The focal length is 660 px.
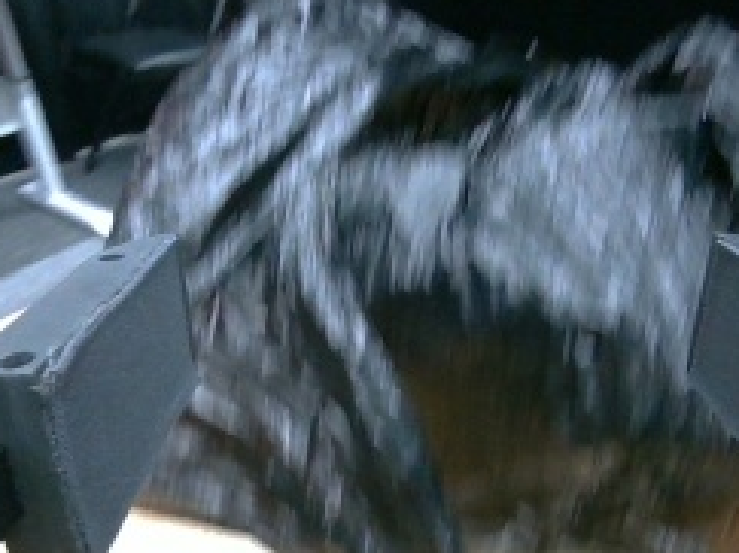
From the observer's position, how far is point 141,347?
0.089m

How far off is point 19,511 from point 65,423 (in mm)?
12

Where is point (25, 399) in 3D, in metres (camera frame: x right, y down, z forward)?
(-0.034, 0.012, 0.067)

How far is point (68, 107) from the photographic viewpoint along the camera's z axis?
224.0 centimetres

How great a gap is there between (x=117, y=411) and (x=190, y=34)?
2.283m

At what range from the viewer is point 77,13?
2.175m

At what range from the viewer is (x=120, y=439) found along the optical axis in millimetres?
82

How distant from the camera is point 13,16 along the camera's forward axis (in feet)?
6.652

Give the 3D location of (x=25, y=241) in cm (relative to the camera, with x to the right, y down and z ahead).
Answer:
(-96.0, -9.6, 189.9)

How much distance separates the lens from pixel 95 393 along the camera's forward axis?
2.99 inches

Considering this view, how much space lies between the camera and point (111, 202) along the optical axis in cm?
207.7

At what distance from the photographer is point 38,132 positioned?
198.2 centimetres

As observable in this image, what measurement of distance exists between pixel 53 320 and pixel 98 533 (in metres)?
0.025

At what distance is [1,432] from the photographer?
0.069m

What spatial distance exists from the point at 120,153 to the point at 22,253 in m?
0.664

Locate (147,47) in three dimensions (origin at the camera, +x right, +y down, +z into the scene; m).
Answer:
(-0.655, -0.679, 2.007)
